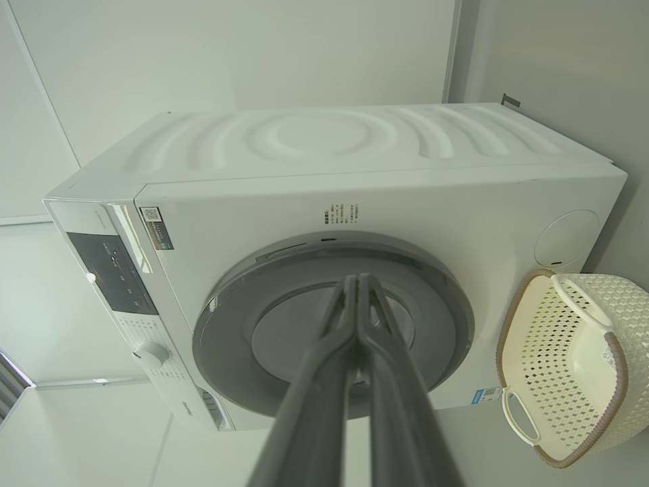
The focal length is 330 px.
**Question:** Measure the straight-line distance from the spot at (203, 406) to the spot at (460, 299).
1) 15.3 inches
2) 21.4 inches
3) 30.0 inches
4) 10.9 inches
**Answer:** 2

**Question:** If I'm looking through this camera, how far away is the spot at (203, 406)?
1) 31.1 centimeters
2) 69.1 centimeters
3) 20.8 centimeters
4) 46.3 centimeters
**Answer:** 2

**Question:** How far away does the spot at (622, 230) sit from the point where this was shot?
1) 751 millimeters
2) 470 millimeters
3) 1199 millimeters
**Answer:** 2

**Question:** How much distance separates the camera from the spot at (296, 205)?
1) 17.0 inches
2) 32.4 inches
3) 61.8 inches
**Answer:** 1

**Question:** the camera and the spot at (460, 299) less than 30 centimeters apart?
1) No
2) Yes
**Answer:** 1

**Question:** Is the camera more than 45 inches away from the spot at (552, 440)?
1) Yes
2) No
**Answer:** 2

